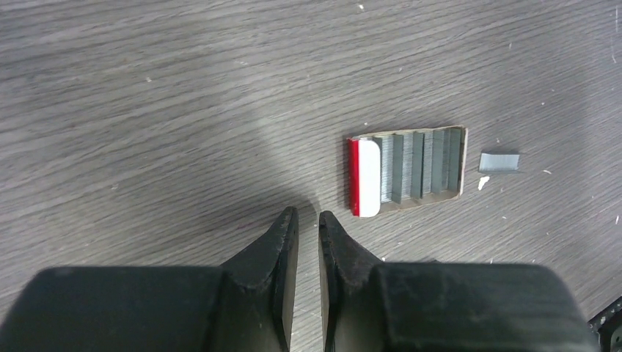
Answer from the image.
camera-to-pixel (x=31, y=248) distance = 11 cm
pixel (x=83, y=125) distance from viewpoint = 11 cm
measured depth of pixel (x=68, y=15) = 10 cm
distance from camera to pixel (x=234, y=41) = 13 cm
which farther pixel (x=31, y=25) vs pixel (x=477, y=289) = pixel (x=31, y=25)
